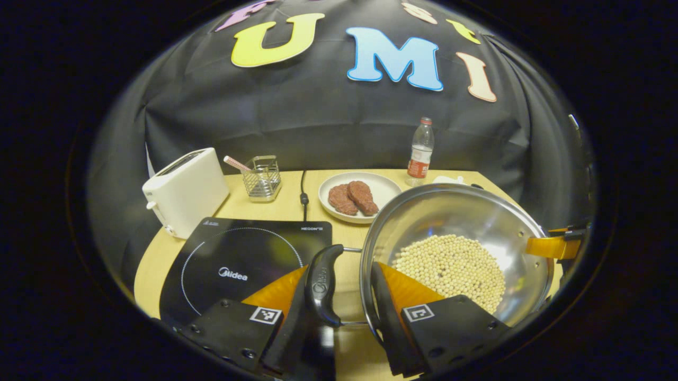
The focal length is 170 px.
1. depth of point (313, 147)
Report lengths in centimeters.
Point (313, 147) lies at roughly 57.7 centimeters from the camera.
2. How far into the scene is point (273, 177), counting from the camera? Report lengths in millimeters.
Along the camera's viewing axis, point (273, 177) is 454 millimeters out.
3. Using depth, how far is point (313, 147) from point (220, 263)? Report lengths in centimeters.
The actual distance between point (313, 147) and point (220, 263) is close to 50.1 centimeters.
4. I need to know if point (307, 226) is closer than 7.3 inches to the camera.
No.
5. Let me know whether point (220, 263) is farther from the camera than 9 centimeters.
Yes.
